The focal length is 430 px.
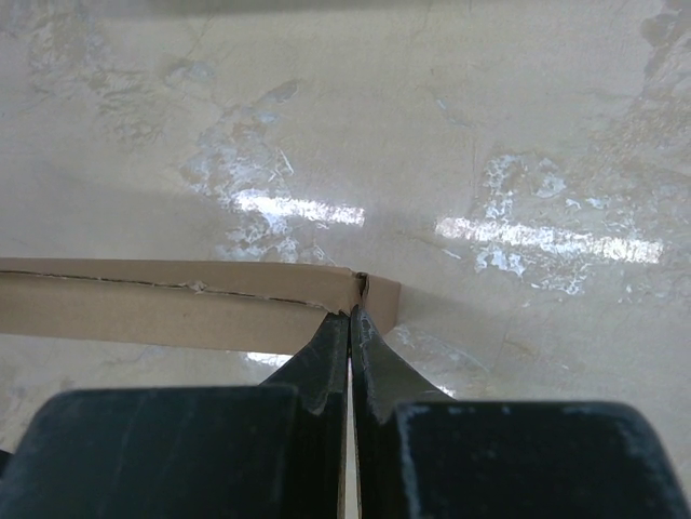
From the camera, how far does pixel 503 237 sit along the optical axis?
26.4cm

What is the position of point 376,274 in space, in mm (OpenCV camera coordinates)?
(15, 5, 286)

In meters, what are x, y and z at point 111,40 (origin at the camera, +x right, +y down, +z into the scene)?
(-0.208, -0.193, 0.360)

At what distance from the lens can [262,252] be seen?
31.1 cm

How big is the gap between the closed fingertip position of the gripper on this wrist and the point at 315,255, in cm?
15.4

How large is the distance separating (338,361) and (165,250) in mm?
283

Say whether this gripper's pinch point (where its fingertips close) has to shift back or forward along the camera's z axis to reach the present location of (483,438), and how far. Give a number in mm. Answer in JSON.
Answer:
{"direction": "back", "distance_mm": 118}

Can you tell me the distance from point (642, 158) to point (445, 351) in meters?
0.163

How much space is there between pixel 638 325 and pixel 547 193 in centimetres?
9.2

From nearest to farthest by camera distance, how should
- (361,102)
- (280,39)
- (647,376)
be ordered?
1. (647,376)
2. (361,102)
3. (280,39)

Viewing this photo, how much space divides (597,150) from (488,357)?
140 mm

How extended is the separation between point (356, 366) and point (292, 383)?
17mm

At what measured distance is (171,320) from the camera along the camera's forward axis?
16.5 cm

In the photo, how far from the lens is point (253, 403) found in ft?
0.109

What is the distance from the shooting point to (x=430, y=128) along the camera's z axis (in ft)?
0.918

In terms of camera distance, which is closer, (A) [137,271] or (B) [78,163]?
(A) [137,271]

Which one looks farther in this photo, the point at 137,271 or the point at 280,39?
the point at 280,39

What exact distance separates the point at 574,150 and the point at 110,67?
371mm

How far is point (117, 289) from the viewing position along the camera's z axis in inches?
6.72

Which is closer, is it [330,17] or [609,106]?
[609,106]

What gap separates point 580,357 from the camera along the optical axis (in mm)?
249

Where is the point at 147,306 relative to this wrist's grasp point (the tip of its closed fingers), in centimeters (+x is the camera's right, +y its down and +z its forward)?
(-8.0, -0.2, 1.8)

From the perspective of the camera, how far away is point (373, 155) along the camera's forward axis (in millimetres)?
290

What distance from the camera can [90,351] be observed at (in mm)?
353

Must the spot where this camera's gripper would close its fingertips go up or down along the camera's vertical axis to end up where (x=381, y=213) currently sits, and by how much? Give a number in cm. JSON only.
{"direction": "up", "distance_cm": 5.3}

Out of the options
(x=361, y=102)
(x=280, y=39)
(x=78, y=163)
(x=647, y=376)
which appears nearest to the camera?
(x=647, y=376)

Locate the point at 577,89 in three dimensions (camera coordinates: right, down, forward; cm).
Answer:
(13.5, -10.7, 25.5)
